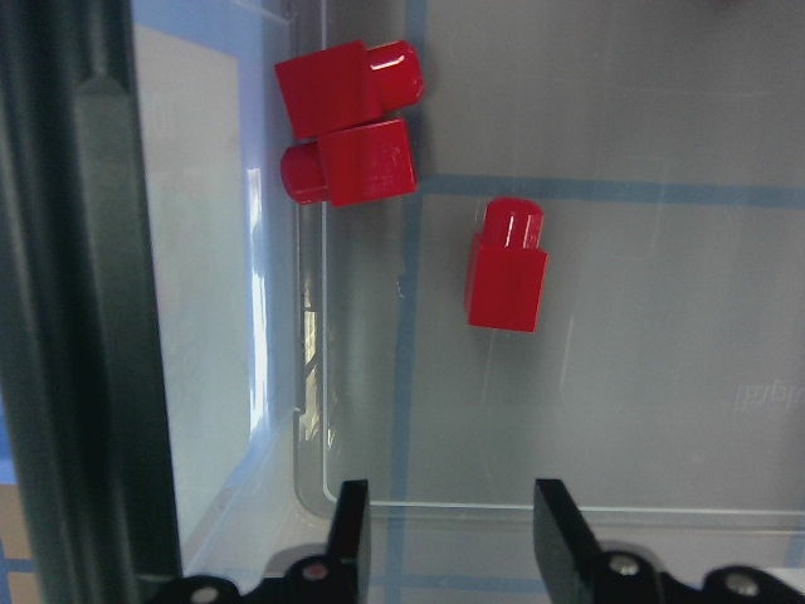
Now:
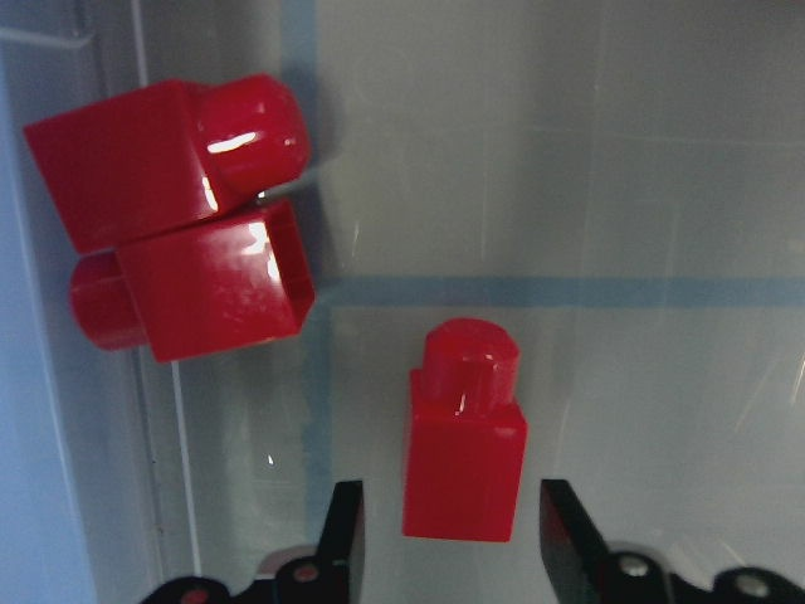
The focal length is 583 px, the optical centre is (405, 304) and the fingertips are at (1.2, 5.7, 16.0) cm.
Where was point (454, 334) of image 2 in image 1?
[504, 202]
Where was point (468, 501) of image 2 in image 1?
[509, 302]
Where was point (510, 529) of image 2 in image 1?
[534, 322]
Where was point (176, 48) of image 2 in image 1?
[343, 26]
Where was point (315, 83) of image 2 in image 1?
[424, 49]
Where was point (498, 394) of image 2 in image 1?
[530, 235]
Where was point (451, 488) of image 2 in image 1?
[499, 293]
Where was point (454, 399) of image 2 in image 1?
[503, 237]
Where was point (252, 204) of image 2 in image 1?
[393, 116]
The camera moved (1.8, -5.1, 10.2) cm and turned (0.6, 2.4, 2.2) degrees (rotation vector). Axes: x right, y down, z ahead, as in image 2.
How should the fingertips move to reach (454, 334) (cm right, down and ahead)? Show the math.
In image 1: (504, 202)
Lens distortion: small
Corrected for the turn = (504, 202) rotated by (-0.6, -2.4, -2.2) degrees = (475, 206)
Parallax in y = 206 − 334 = -128 px
Pixels from centre = 206 − 304 = -98 px
Depth = (focal length × move down − pixels from centre × move ahead) ÷ parallax = (583 × (-5.1) − (-98) × 10.2) ÷ (-128) = (-2973.3 − (-999.6)) ÷ (-128) = -1973.7 ÷ (-128) = 15.4 cm
Right of the camera = (x − centre x) × depth ÷ focal length = (454 − 405) × 15.4 ÷ 583 = 1.3 cm
Down from the camera = (y − centre y) × depth ÷ focal length = (334 − 304) × 15.4 ÷ 583 = 0.8 cm
Offset = (right, down, depth) − fingertips = (1.3, 0.8, 15.4) − (1.2, 5.7, 16.0) = (0.1, -4.9, -0.6) cm
Between the fingers? no
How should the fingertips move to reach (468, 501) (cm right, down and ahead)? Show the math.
In image 1: (509, 302)
Lens distortion: small
Corrected for the turn = (509, 302) rotated by (-0.6, -2.4, -2.2) degrees = (484, 305)
Parallax in y = 305 − 501 = -196 px
Pixels from centre = 305 − 304 = 1 px
Depth = (focal length × move down − pixels from centre × move ahead) ÷ parallax = (583 × (-5.1) − 1 × 10.2) ÷ (-196) = (-2973.3 − 10.2) ÷ (-196) = -2983.5 ÷ (-196) = 15.2 cm
Right of the camera = (x − centre x) × depth ÷ focal length = (468 − 405) × 15.2 ÷ 583 = 1.6 cm
Down from the camera = (y − centre y) × depth ÷ focal length = (501 − 304) × 15.2 ÷ 583 = 5.1 cm
Offset = (right, down, depth) − fingertips = (1.6, 5.1, 15.2) − (1.2, 5.7, 16.0) = (0.4, -0.6, -0.8) cm
Between the fingers? yes
